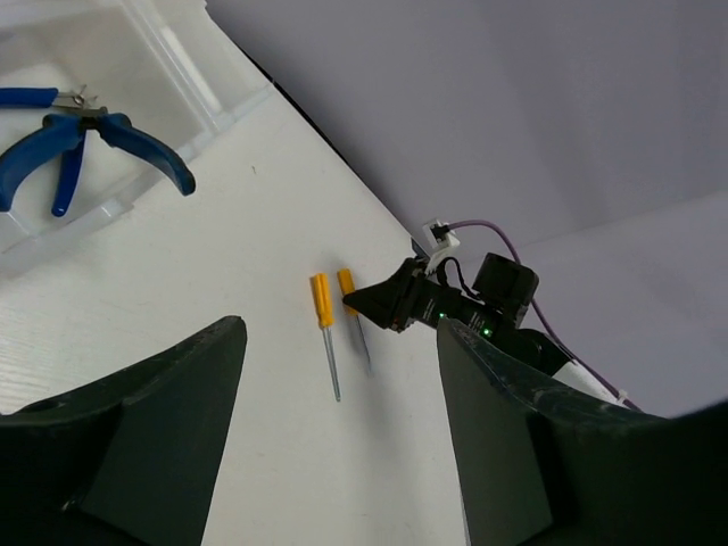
Question: If the blue pliers at pixel [61, 135] and the screwdriver at pixel [320, 283] were packed into a tray keeping their left-to-right order from the photo, which end would the blue pliers at pixel [61, 135] go in, right or left?
Answer: left

Question: Taking rightward in the camera view as positive, is the sideways position of the screwdriver at pixel [320, 283] minus that of the gripper positive or negative?
Answer: negative

Question: Seen from the wrist camera, should the robot steer its gripper left or right to approach the blue pliers at pixel [61, 135]?
Answer: left

Question: Towing the blue pliers at pixel [61, 135] and the screwdriver at pixel [320, 283] away from the lens together, is the blue pliers at pixel [61, 135] the trailing one?
Answer: yes

Question: Suppose a depth-based mist overlay is applied to the picture. Which of the screwdriver at pixel [320, 283] or the blue pliers at pixel [61, 135] would be hidden more by the mist?
Answer: the screwdriver

